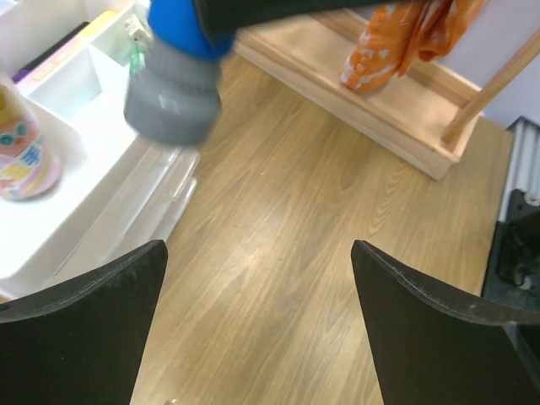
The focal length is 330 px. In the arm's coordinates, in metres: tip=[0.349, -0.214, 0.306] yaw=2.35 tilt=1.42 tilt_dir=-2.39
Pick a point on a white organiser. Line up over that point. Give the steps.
White organiser: at (122, 194)
Going straight down, the gripper lands at: (224, 346)
Offset right in the image ≈ -0.096 m
Offset up in the image ≈ 0.082 m
Image right, in the arm's axes = (cos(yaw), sin(yaw)) = (cos(2.35), sin(2.35)) = (-0.703, 0.711)
Image up, in the arm's axes = (-sin(yaw), cos(yaw)) = (-0.711, -0.703)
Move = offset right · image right + offset up · image up = -0.096 · (-0.703, 0.711) + 0.082 · (-0.711, -0.703) = (0.009, -0.126) m
Target = tip + move = (0.349, -0.214) + (0.009, -0.126) = (0.358, -0.340) m
Distance to move = √(0.009² + (-0.126)²) = 0.126 m
Lined up already (within 0.02 m)? 0.126 ≥ 0.02, so no
